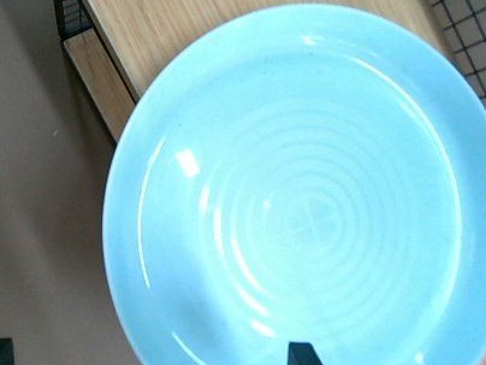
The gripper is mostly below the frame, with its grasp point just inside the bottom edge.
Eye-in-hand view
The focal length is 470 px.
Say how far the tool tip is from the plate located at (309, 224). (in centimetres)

roughly 9 cm

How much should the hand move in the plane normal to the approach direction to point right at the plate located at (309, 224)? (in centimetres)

7 cm to the right / 4 cm up

